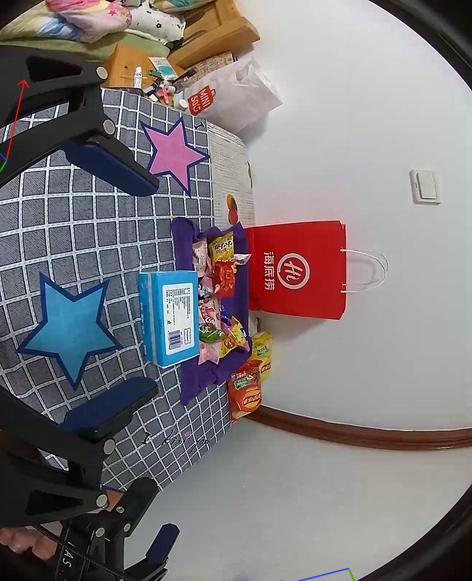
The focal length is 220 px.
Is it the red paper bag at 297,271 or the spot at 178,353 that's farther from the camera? The red paper bag at 297,271
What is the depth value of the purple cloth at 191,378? Around 43.6 centimeters
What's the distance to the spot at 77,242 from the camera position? Around 26.6 centimeters
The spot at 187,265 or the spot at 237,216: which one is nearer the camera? The spot at 187,265
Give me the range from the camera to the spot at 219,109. Around 48.2 centimeters
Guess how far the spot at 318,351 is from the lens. Around 63.6 centimeters
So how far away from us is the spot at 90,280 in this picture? Around 28.9 centimeters
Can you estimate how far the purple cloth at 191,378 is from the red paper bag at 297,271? Around 33.7 centimeters
